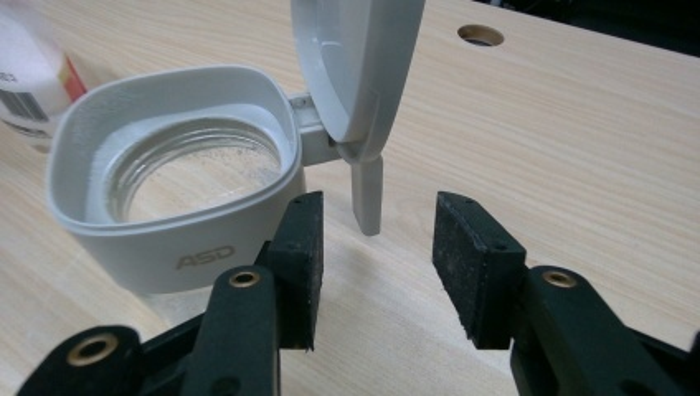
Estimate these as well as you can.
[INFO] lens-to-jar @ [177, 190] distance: 0.235 m
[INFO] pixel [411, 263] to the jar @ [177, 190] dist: 0.157 m
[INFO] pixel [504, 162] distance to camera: 0.261 m
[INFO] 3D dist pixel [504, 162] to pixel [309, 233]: 0.222 m
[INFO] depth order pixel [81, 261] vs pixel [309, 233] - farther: Pixel [81, 261]
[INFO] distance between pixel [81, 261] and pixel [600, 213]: 0.319 m
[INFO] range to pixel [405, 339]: 0.179 m
